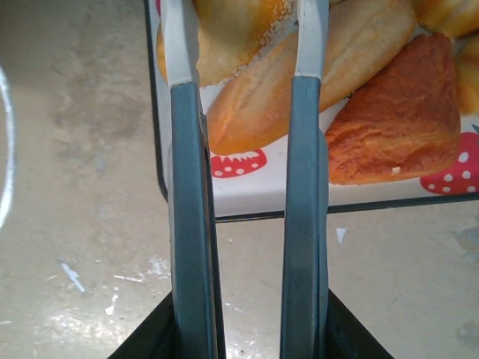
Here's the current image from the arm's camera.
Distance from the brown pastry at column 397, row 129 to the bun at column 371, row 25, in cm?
8.3 centimeters
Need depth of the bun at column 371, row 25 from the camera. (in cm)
26.4 centimeters
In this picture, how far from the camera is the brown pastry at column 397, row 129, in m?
0.260 meters
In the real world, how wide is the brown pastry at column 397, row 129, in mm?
87 millimeters
